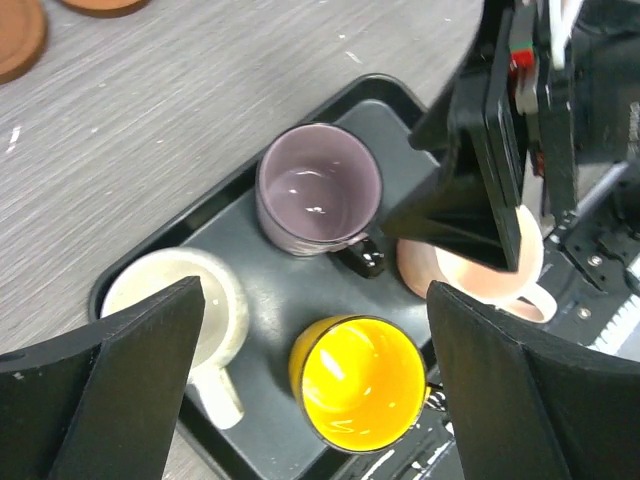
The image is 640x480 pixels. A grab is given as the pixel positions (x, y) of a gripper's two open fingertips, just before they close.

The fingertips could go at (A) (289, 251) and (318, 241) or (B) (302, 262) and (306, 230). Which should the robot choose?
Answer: B

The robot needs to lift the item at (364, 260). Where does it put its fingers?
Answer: [[334, 208], [389, 221]]

